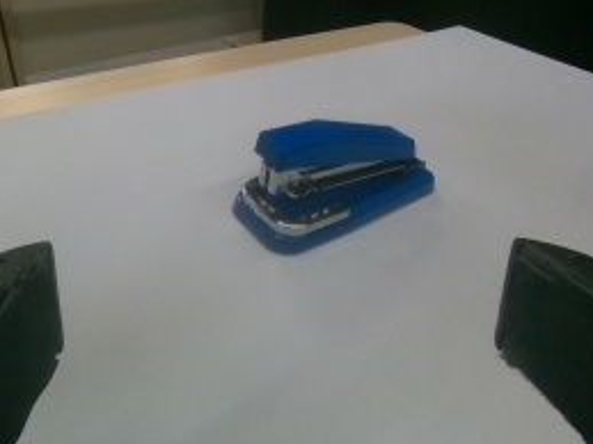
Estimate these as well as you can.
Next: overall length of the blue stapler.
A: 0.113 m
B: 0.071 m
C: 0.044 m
A
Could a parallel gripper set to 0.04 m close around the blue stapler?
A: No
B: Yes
A
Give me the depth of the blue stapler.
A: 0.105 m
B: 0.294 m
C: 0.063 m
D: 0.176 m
B
